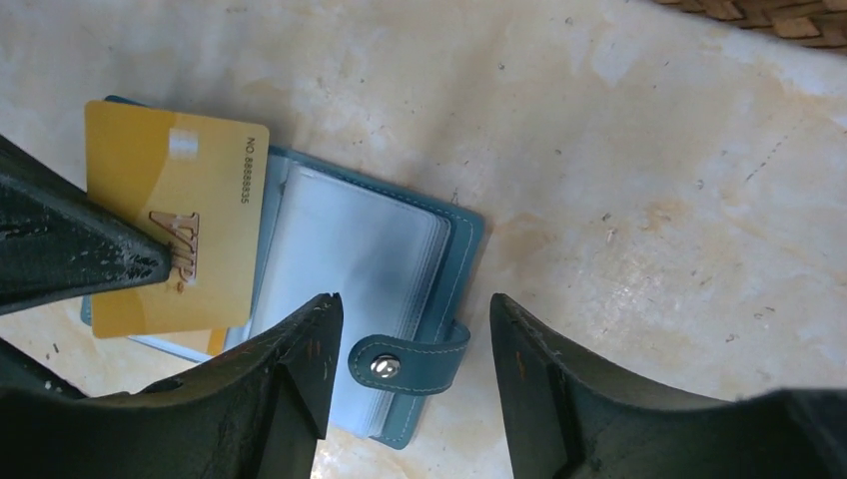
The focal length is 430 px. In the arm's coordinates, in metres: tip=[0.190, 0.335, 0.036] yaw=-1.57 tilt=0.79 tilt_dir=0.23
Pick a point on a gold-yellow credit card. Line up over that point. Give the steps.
Gold-yellow credit card: at (178, 164)
Spot straight below the gripper: (418, 295)
Error right in the picture ≈ -0.080 m
Error up in the picture ≈ 0.046 m
Picture right, in the arm's axes = (cos(yaw), sin(yaw)) = (cos(-1.57), sin(-1.57)) = (0.001, -1.000)
Picture up, in the arm's axes = (-sin(yaw), cos(yaw)) = (1.000, 0.001)
Move = error right × picture right + error up × picture up = -0.080 × (0.001, -1.000) + 0.046 × (1.000, 0.001) = (0.046, 0.080) m
Target = tip + move = (0.190, 0.335) + (0.046, 0.080) = (0.236, 0.415) m
Length of the move = √(0.046² + 0.080²) = 0.092 m
Already lined up (within 0.02 m)? 0.092 ≥ 0.02, so no
